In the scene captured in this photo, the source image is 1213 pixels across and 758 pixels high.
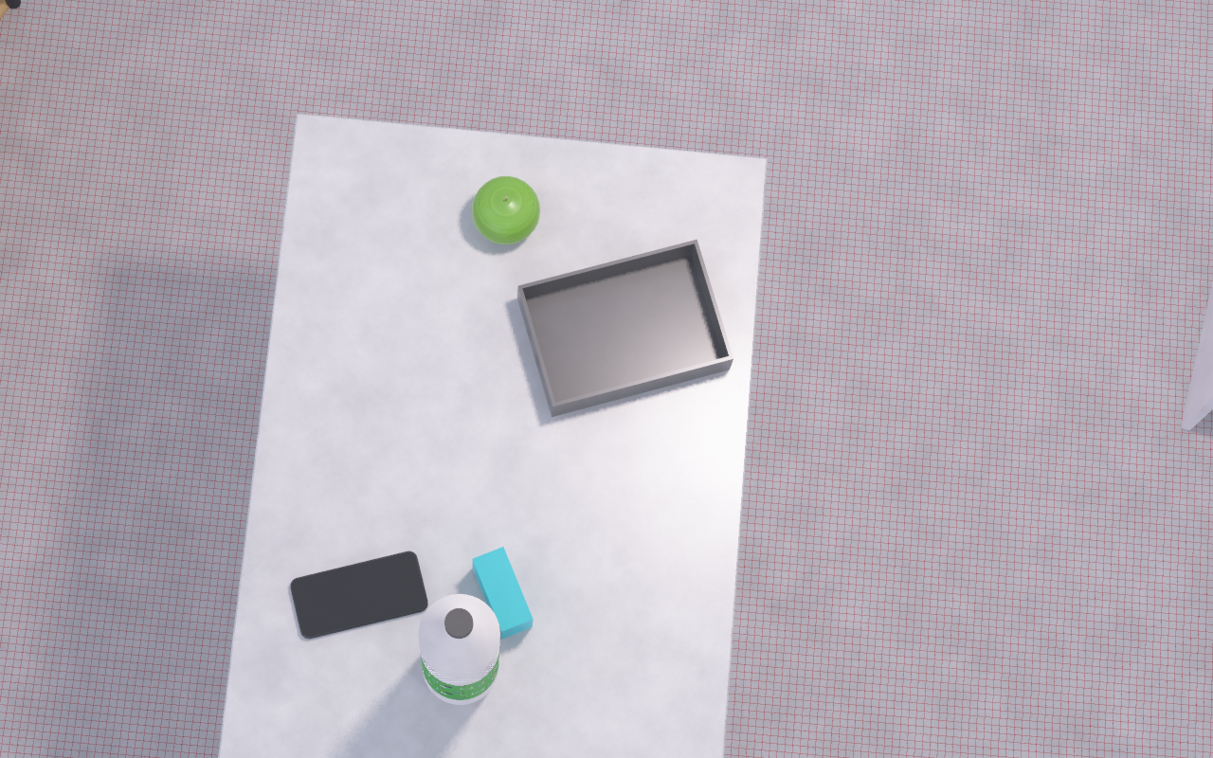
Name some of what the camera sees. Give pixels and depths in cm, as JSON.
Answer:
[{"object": "bin", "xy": [624, 328], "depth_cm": 319.7}, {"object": "phone", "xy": [358, 594], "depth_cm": 309.5}]

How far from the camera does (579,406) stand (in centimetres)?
315.3

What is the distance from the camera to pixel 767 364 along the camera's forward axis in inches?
153.21

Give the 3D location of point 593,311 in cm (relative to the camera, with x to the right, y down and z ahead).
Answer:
(-1.5, -8.1, 320.1)

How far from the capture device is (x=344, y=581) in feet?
10.164

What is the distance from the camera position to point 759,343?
389.9 centimetres

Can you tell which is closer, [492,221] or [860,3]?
[492,221]

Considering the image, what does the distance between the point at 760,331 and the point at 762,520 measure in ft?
0.929

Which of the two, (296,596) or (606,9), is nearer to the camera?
(296,596)

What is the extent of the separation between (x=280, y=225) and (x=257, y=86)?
0.221 m

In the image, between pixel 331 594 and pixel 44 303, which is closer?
pixel 331 594

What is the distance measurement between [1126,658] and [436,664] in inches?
52.49

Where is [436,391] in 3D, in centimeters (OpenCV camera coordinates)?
(-20.2, 1.5, 317.0)

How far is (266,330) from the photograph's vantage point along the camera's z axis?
386.9cm

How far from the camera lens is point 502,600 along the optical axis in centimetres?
305.2

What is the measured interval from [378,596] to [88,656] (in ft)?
2.630

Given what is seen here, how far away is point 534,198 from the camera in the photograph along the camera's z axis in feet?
10.410

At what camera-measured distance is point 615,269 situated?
3.190 m
